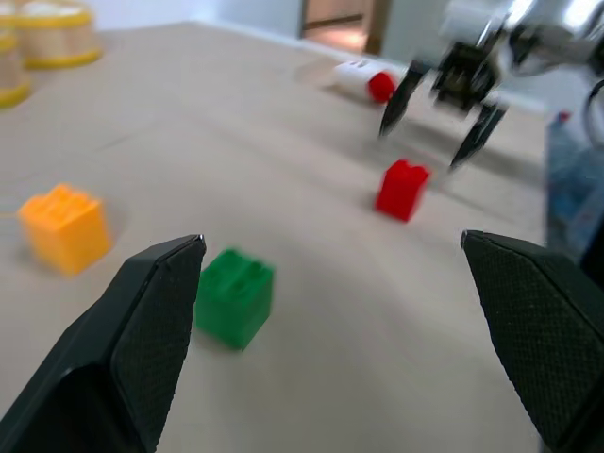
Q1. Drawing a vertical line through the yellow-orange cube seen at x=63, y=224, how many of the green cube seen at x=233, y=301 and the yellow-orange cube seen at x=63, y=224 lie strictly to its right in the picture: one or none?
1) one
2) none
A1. 1) one

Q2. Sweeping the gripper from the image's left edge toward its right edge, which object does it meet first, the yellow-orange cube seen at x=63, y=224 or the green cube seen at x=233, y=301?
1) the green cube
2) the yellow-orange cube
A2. 2) the yellow-orange cube

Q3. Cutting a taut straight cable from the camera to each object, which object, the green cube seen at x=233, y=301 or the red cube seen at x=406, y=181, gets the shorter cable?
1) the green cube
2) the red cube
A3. 1) the green cube

